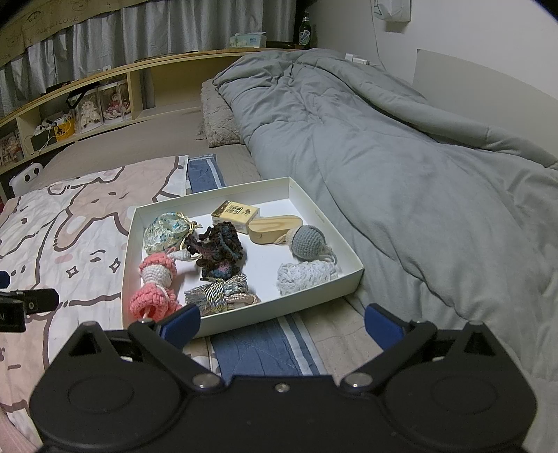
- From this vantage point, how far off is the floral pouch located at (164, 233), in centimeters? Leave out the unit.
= 39.2
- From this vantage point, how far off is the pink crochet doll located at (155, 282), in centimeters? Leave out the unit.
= 31.1
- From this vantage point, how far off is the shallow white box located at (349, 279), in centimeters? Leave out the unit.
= 32.4
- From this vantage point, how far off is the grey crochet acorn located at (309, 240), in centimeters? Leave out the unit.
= 37.3
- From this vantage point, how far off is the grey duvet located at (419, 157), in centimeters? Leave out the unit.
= 41.5
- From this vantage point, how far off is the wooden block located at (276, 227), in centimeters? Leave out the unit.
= 42.1
